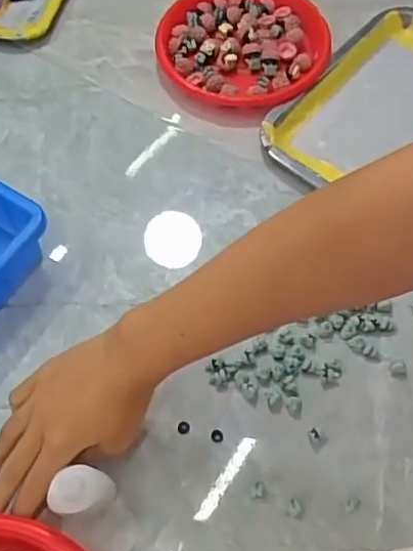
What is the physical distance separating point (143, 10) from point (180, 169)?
23.5 cm

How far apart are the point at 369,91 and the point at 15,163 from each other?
14.27 inches

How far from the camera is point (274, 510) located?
17.47 inches

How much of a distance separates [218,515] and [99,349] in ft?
0.503

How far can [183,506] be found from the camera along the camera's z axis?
1.453 feet

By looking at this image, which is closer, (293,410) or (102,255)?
(293,410)

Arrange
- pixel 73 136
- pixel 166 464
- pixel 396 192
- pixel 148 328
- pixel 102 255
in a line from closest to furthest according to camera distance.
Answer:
pixel 396 192 < pixel 148 328 < pixel 166 464 < pixel 102 255 < pixel 73 136

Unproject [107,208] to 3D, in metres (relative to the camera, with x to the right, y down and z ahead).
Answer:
(-0.093, -0.063, 0.556)

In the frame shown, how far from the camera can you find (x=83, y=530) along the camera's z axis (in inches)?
17.04

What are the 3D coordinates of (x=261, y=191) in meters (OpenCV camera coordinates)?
(0.052, -0.080, 0.567)

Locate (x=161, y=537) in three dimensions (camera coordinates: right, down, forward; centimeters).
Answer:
(-3.3, 18.7, 43.2)

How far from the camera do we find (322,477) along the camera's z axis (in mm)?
457

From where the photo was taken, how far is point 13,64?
64.0 cm

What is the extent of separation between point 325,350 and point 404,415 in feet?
0.250

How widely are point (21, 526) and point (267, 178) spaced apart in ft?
1.189

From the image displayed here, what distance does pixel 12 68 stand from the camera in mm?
638

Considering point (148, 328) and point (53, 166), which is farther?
point (53, 166)

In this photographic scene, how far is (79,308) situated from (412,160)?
0.316 m

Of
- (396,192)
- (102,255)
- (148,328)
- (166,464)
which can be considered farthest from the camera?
(102,255)

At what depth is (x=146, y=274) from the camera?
20.81 inches

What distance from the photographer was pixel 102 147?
0.588 meters

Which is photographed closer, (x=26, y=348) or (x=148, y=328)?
(x=148, y=328)

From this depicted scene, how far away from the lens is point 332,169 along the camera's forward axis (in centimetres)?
57.5
